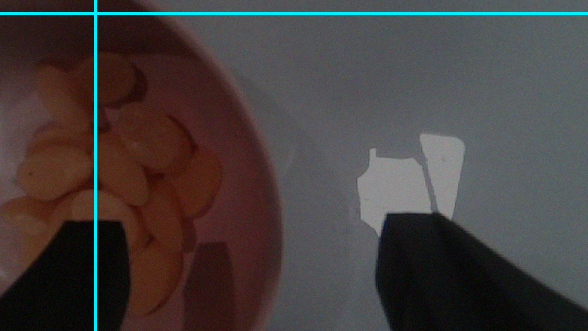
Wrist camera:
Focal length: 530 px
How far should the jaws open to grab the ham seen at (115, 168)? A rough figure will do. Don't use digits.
Thirteen millimetres
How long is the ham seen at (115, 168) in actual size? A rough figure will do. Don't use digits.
Twenty-five millimetres
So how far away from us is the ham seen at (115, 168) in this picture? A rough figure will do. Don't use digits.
One hundred eighty millimetres
